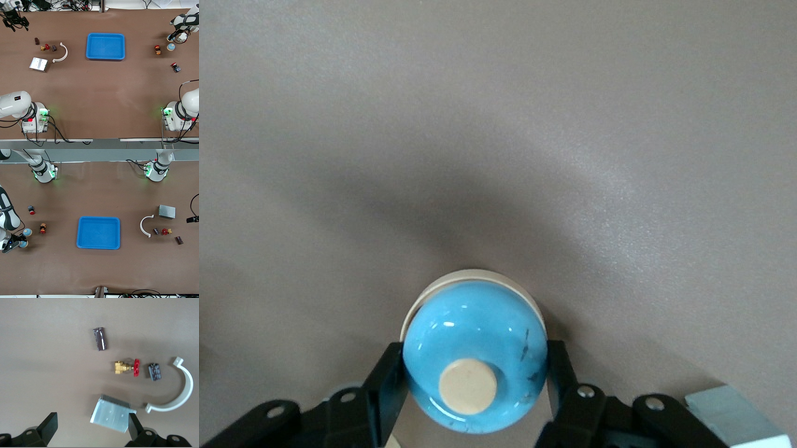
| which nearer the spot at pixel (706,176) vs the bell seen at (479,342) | the bell seen at (479,342) |
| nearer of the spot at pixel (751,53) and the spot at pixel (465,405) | the spot at pixel (465,405) |
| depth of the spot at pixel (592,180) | 0.155 m |
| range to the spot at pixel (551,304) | 0.160 m |
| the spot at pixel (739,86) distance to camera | 0.148 m |
